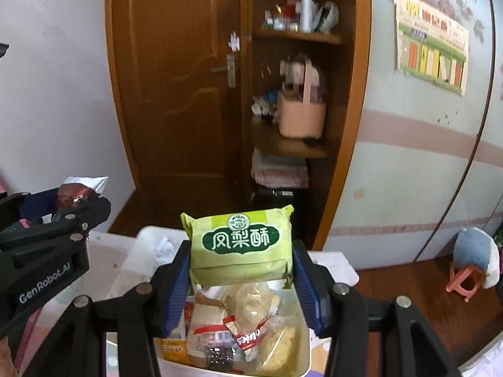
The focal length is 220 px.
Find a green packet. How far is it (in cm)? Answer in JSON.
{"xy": [240, 247], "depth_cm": 10.6}
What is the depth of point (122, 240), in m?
0.49
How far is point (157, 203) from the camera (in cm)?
164.8
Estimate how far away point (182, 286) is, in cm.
8.7
